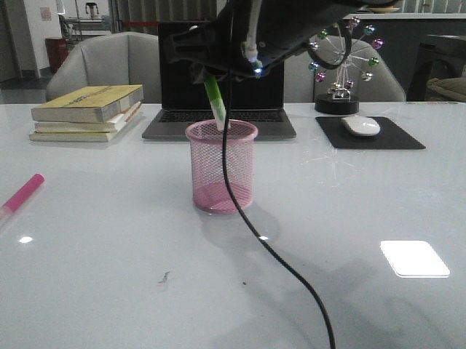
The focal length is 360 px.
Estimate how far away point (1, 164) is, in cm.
59.9
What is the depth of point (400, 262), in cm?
36.1
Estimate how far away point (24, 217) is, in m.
0.442
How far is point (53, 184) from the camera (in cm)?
53.1
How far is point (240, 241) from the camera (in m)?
0.399
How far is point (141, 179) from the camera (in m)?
0.545
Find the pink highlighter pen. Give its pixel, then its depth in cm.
(12, 203), 44.4 cm
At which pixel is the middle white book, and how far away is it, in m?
(115, 124), 0.701 m
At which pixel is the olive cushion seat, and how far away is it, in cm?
(454, 89), 155.3 cm
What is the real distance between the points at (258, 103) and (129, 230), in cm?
55.2
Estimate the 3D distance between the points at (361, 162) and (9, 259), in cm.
51.6
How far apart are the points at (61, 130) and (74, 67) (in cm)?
56.4
